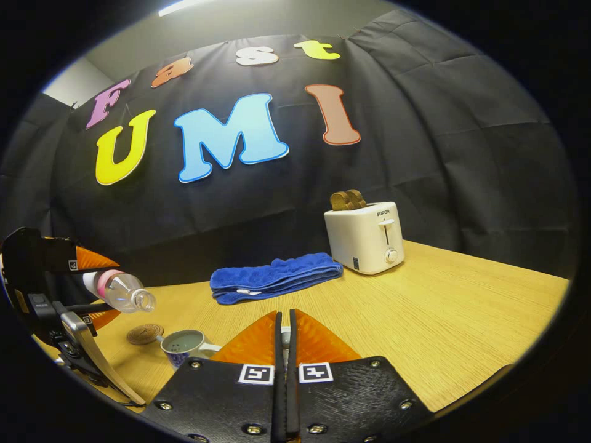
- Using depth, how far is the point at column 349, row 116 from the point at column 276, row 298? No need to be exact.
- 0.76 m
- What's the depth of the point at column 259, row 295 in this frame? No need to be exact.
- 0.42 m
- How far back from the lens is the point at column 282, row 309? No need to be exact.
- 0.34 m
